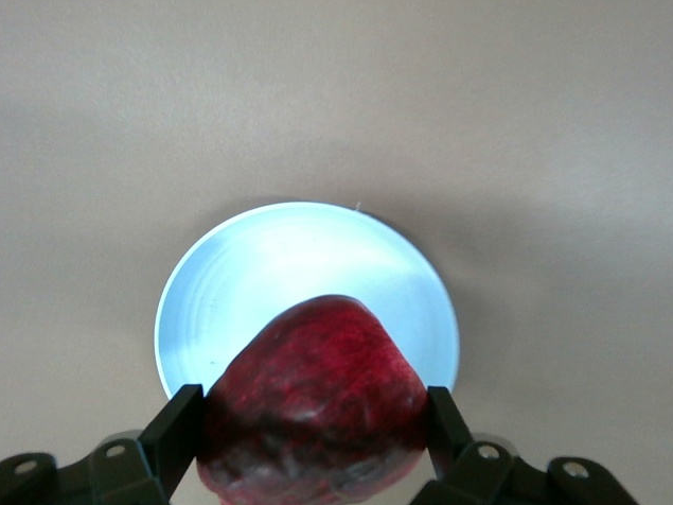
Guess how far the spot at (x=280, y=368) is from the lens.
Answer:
133 millimetres
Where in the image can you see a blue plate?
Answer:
(x=305, y=258)
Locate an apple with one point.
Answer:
(x=316, y=396)
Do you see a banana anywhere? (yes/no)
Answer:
no
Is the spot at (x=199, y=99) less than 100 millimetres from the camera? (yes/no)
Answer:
no
